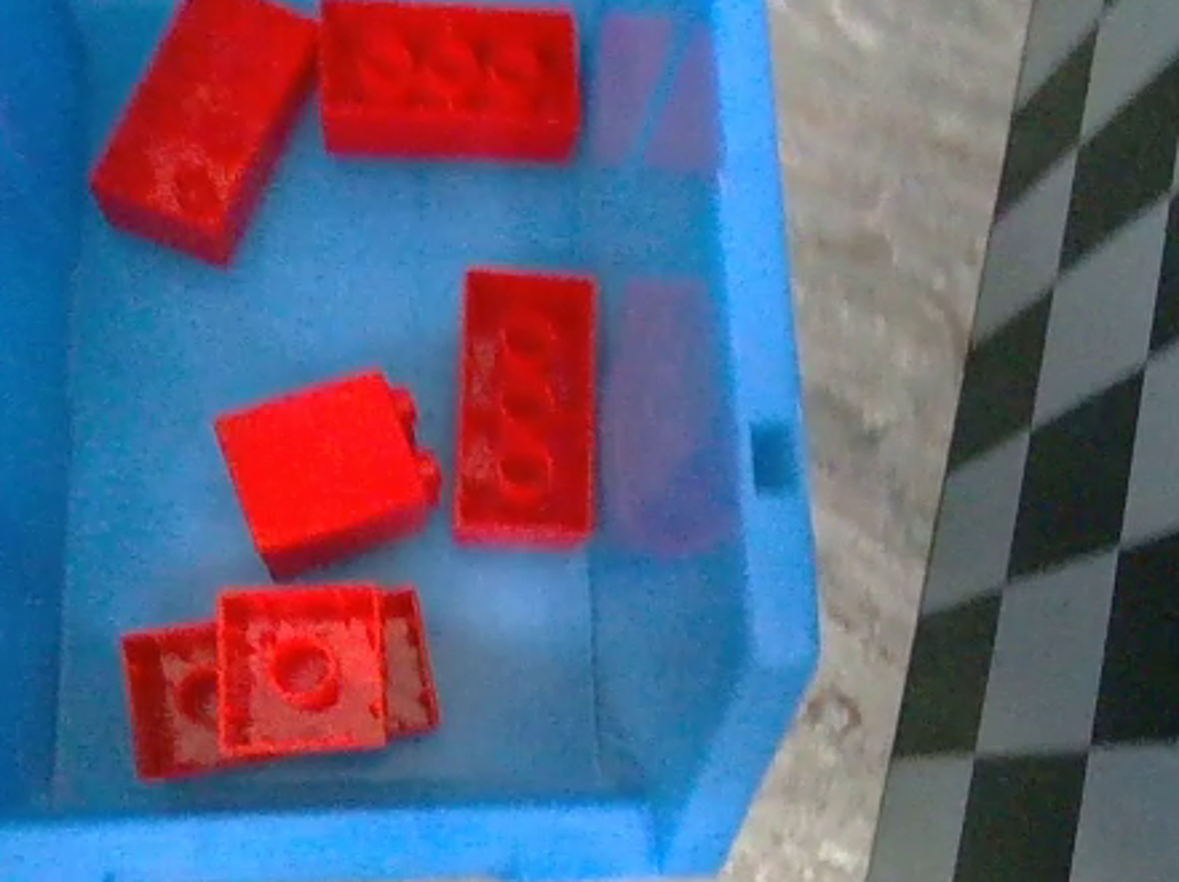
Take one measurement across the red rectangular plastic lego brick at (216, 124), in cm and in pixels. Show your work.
True size ≈ 3.4 cm
Endpoints: (139, 86), (275, 154)
Size in the image = sqrt((275 - 139)^2 + (154 - 86)^2) = 152 px
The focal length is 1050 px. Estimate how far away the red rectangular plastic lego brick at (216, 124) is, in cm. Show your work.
Depth = focal length * true size / size in the image = 1050 * 3.4 / 152 = 23.5 cm
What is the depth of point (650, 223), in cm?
20.5
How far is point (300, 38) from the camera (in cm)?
25.4
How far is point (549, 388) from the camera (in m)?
0.245
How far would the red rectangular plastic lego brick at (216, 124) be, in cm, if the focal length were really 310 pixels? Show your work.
Depth = focal length * true size / size in the image = 310 * 3.4 / 152 = 6.9 cm
